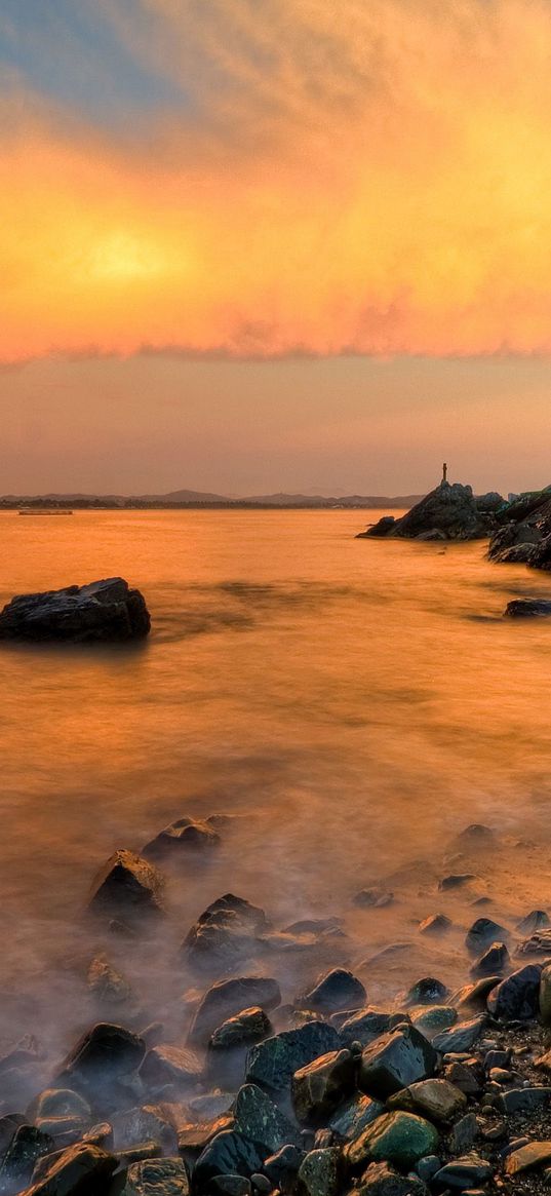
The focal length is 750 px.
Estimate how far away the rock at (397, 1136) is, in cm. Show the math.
Endpoints: (346, 1146), (437, 1148)
True size ≈ 29.2 cm
Size in pixels = √((437 - 346)² + (1148 - 1146)²) = 91 px
Depth = focal length × true size / size in pixels = 750 × 29.2 / 91 = 240.7 cm
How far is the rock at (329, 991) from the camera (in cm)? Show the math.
Endpoints: (301, 1000), (366, 999)
True size ≈ 29.8 cm
Size in pixels = √((366 - 301)² + (1000 - 999)²) = 65 px
Depth = focal length × true size / size in pixels = 750 × 29.8 / 65 = 343.8 cm
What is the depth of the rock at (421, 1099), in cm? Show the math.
Endpoints: (399, 1091), (464, 1110)
True size ≈ 23.2 cm
Size in pixels = √((464 - 399)² + (1110 - 1091)²) = 68 px
Depth = focal length × true size / size in pixels = 750 × 23.2 / 68 = 255.9 cm
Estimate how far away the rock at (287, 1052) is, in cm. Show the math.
Endpoints: (249, 1083), (326, 1022)
True size ≈ 38.3 cm
Size in pixels = √((326 - 249)² + (1083 - 1022)²) = 98 px
Depth = focal length × true size / size in pixels = 750 × 38.3 / 98 = 293.1 cm
